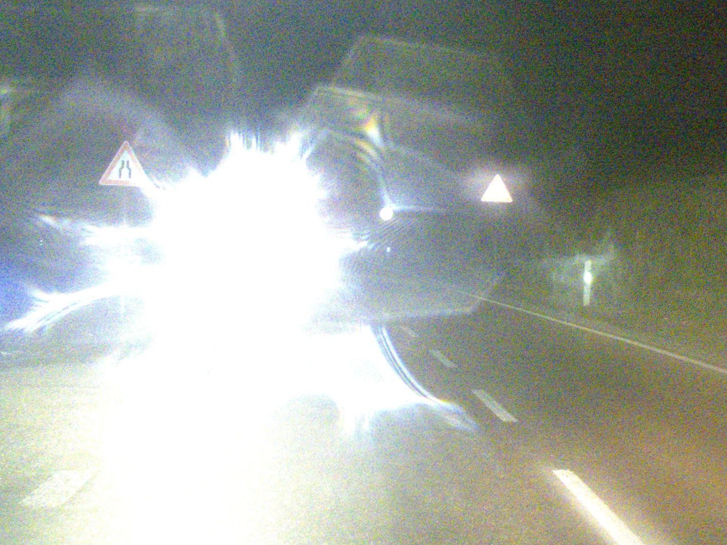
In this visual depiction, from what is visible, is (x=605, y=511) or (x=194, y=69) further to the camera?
(x=194, y=69)

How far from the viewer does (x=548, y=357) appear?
1830 inches

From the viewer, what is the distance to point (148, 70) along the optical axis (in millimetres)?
28153

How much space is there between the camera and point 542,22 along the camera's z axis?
151ft

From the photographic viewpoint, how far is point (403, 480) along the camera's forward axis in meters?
10.6

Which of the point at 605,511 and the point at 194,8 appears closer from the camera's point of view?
the point at 605,511

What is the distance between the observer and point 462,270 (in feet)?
153

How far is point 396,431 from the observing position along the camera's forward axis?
1342cm

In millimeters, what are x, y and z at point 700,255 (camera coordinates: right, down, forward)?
(5284, -256, 26593)

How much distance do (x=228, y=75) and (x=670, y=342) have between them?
29.1 feet

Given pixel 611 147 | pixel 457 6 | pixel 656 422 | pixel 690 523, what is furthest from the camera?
pixel 611 147

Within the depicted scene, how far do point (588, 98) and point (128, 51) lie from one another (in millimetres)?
25926

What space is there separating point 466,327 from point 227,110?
64.2 feet

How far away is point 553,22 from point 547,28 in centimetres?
23

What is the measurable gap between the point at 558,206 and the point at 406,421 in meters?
32.7

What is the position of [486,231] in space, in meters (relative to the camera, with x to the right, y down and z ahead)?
(3.39, -1.12, 46.71)

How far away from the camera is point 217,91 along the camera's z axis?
1113 inches

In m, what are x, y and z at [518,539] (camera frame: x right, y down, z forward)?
(0.79, 1.36, 8.74)

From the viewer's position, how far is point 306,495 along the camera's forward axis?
10132 mm

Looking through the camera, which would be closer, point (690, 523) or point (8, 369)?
point (690, 523)

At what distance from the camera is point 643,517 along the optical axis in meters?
9.36

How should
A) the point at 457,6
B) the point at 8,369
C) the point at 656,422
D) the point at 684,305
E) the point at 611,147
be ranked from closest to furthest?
the point at 656,422, the point at 8,369, the point at 684,305, the point at 457,6, the point at 611,147

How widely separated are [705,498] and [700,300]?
16805 mm
